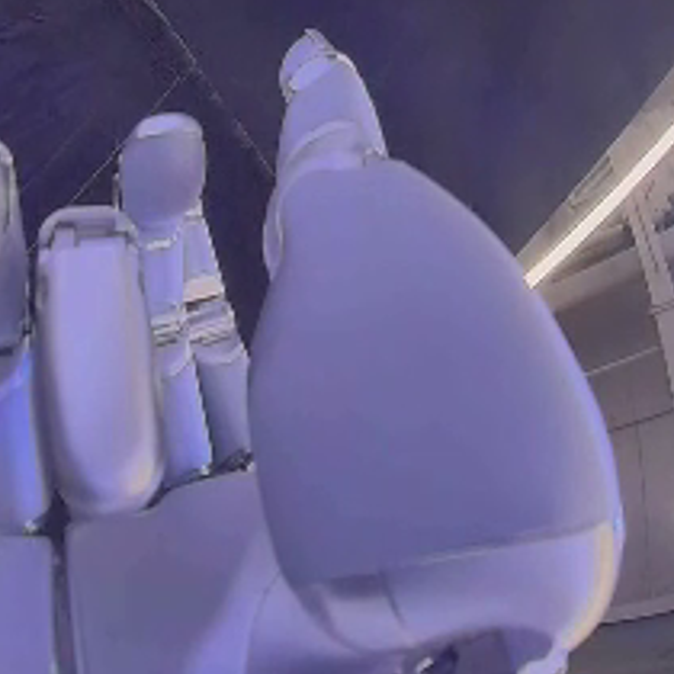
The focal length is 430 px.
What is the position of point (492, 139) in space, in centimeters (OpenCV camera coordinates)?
(36.3, -34.5, 91.8)

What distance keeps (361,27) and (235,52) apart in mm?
267

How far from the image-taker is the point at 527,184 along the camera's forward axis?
0.983 m

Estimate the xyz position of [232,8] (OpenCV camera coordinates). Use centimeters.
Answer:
(-20.5, -52.3, 74.4)

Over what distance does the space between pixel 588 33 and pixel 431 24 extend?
35.5 centimetres

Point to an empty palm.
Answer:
(165, 621)

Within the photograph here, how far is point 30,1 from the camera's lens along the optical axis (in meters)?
0.549

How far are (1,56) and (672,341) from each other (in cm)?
287.7

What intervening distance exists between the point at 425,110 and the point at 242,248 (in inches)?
18.42

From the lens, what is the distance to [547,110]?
2.829ft

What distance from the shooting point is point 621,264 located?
266.3cm

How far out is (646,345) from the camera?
231.8 cm

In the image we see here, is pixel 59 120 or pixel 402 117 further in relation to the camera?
pixel 402 117

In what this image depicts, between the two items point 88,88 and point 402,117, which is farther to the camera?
point 402,117

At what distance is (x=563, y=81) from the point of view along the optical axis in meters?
0.817

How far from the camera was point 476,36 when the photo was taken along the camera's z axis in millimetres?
775

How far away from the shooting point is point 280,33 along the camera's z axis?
0.779m
